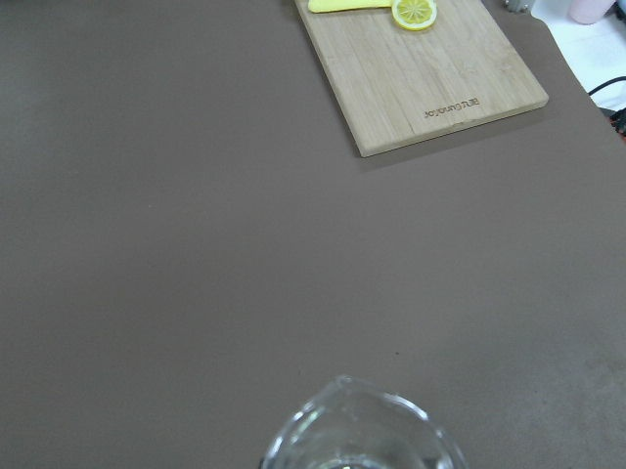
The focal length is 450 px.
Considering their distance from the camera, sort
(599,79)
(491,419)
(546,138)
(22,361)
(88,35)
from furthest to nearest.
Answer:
(599,79) > (88,35) > (546,138) > (22,361) > (491,419)

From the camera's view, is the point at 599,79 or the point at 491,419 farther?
the point at 599,79

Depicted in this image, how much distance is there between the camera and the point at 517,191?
0.51m

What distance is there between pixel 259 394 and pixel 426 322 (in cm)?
17.6

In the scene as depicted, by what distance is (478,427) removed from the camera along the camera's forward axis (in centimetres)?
40.7

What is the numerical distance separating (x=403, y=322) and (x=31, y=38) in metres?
0.63

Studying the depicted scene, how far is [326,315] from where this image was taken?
1.490 feet

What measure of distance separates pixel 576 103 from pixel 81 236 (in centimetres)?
60.7

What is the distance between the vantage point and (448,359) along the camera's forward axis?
43.3 centimetres

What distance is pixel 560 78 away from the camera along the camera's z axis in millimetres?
575

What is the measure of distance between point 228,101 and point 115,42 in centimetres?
19.7

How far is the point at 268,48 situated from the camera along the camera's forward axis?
0.61m

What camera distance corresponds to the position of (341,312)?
455mm

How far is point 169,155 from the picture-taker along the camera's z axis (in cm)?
54.1

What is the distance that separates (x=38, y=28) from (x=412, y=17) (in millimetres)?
523

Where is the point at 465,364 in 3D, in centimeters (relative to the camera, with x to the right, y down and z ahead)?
(14.4, 12.6, 43.1)

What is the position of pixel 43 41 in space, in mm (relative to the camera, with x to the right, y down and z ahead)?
(-378, -268, 629)

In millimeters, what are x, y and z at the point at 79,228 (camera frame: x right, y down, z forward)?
(-260, -5, 502)

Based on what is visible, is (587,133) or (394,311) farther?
(587,133)

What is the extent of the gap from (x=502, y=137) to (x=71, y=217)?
50.8cm

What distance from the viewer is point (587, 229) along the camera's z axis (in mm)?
488

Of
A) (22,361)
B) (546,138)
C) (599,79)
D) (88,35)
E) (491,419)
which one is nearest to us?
(491,419)
